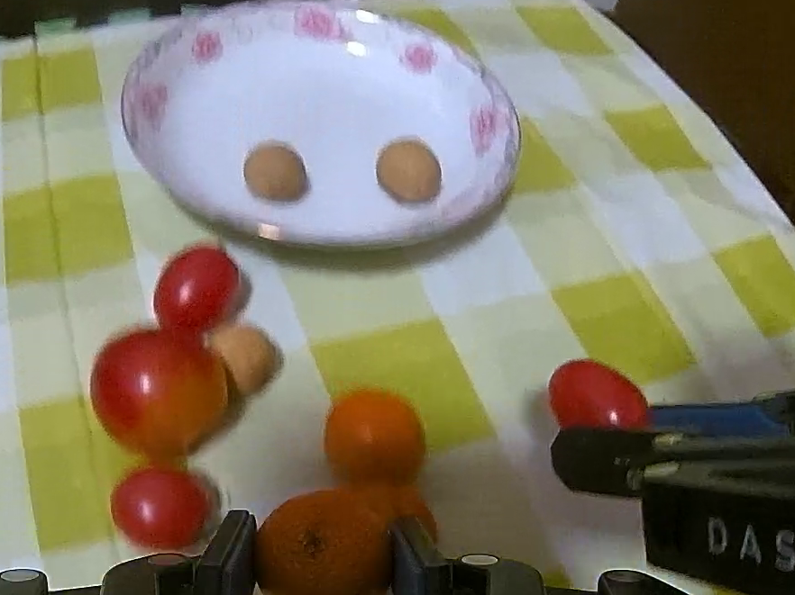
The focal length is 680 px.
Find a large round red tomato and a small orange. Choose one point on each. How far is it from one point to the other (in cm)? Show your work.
Large round red tomato: pixel (156, 386), depth: about 19.8 cm
Small orange: pixel (371, 431), depth: about 21.2 cm
Offset across the image: about 6.7 cm
Depth offset = 21.2 - 19.8 = 1.4 cm
Distance = sqrt(offset across the image^2 + depth offset^2) = sqrt(6.7^2 + 1.4^2) = 6.8 cm
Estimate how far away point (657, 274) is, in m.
0.301
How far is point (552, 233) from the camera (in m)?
0.306
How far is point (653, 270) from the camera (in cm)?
30.3
